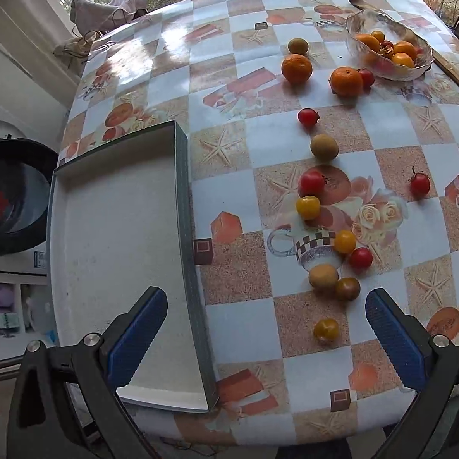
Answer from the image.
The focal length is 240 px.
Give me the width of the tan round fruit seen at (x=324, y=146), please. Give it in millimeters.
about 29 mm
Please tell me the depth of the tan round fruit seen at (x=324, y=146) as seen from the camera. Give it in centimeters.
about 21.7 cm
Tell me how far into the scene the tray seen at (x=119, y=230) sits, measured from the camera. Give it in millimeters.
about 237 mm
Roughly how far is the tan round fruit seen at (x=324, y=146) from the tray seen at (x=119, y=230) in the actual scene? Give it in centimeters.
about 23.8 cm
